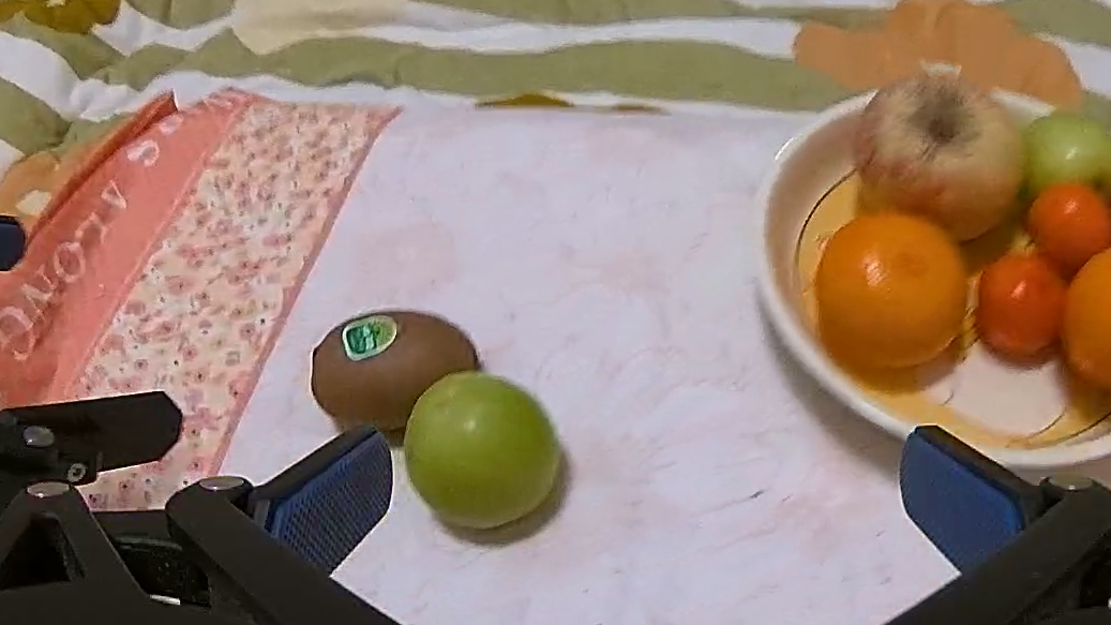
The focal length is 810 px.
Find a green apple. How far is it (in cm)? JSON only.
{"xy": [481, 448], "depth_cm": 24.9}
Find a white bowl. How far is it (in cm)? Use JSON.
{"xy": [1023, 415], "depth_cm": 27.7}
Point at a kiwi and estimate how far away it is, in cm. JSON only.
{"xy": [374, 366], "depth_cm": 28.0}
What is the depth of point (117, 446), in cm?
15.4
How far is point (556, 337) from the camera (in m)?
0.328
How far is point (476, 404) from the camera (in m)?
0.255
